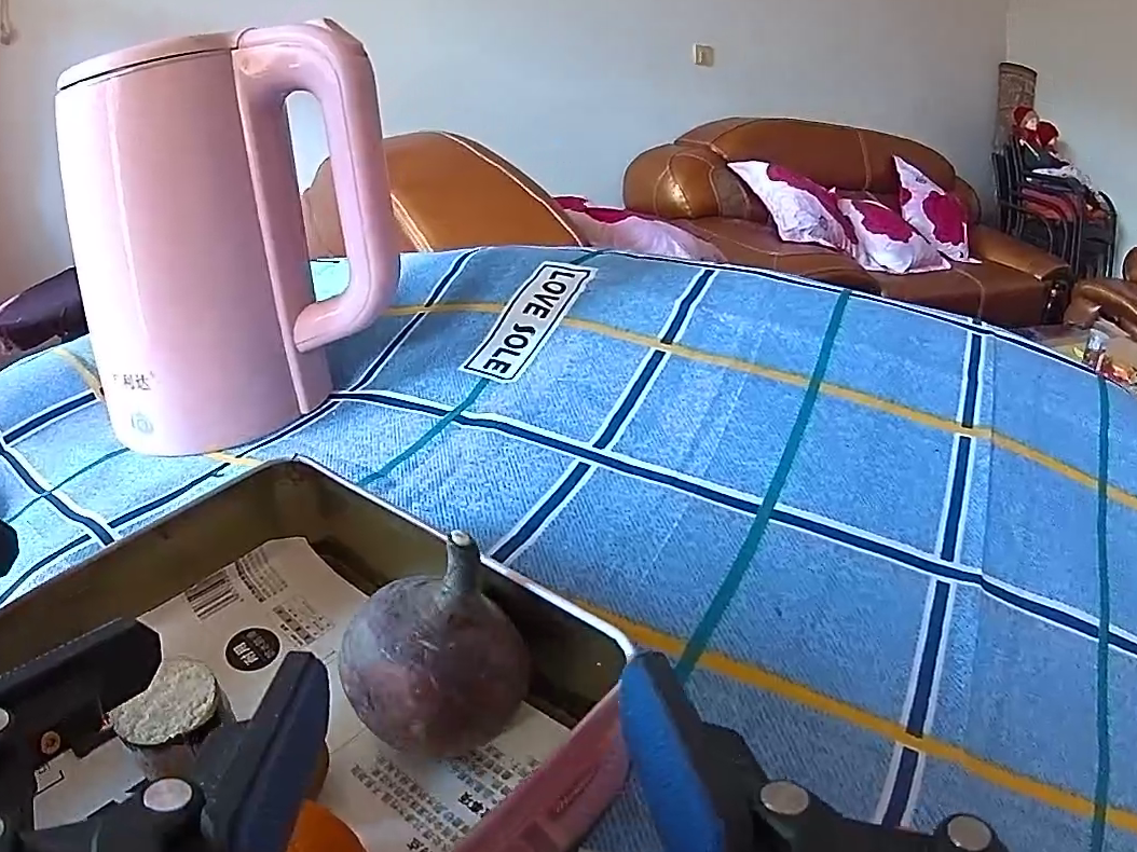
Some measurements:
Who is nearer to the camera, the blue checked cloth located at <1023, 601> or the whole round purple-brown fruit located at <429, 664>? The whole round purple-brown fruit.
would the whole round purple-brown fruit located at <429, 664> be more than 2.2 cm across Yes.
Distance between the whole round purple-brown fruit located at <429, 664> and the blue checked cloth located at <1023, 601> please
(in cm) 21.6 cm.
